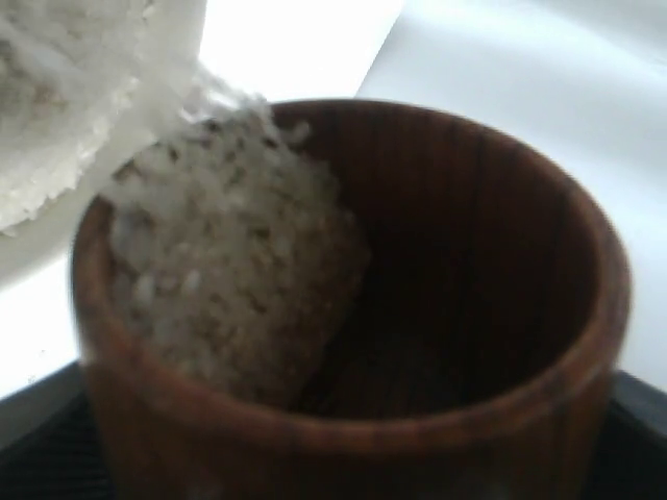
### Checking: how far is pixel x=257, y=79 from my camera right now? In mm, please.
311 mm

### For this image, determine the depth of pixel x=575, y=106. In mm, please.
545 mm

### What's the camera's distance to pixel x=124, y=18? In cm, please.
13.4 cm

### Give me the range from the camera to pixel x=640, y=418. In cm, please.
7.2 cm

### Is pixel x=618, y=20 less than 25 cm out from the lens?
no

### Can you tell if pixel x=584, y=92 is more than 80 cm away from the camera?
no

